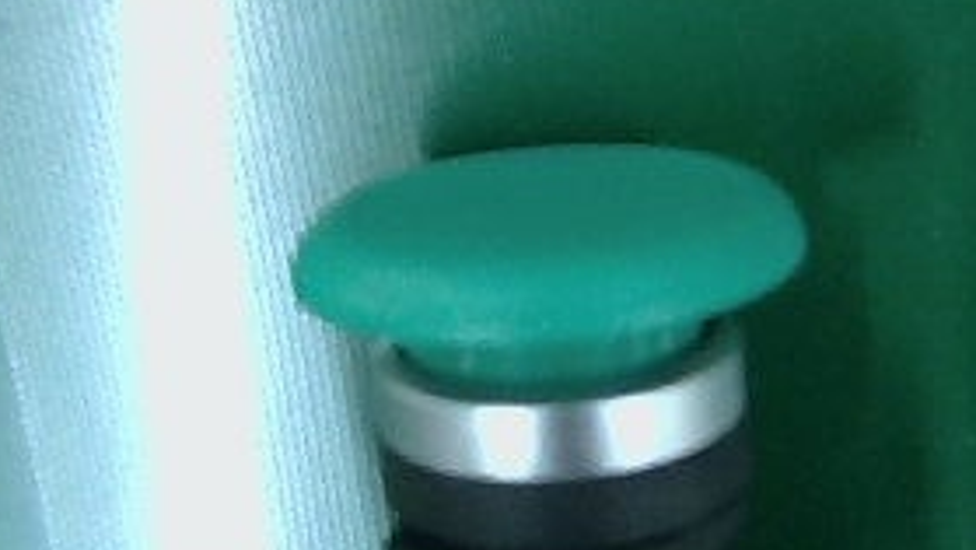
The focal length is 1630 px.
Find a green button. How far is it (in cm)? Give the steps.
Position in the image: (557, 267)
Edge pixels: (299, 287), (801, 254)
Size in the image = sqrt((801 - 299)^2 + (287 - 254)^2) = 503 px
True size: about 3.8 cm
Distance = focal length * true size / size in the image = 1630 * 3.8 / 503 = 12.3 cm
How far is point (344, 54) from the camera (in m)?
0.14
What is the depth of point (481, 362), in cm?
12.3
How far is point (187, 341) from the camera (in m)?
0.15
